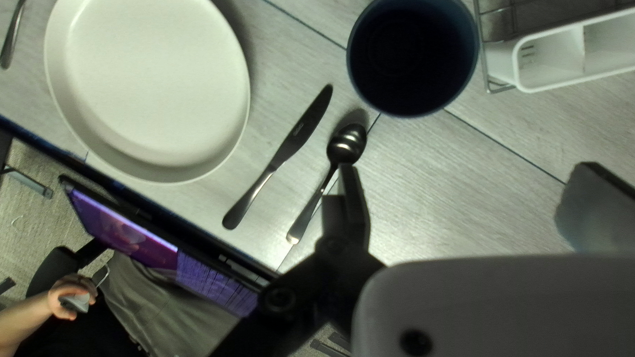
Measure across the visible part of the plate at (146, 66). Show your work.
True size ≈ 24.5 cm
Edges: (50, 91), (249, 91)
Size in pixels = 249 - 50 = 199 px
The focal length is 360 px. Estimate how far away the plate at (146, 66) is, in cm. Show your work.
Distance = focal length × true size / size in pixels = 360 × 24.5 / 199 = 44.3 cm
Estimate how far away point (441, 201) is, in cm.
43.9
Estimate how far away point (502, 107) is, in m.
0.389
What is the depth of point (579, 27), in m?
0.276
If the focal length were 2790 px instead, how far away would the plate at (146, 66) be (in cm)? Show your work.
Distance = focal length × true size / size in pixels = 2790 × 24.5 / 199 = 343.5 cm
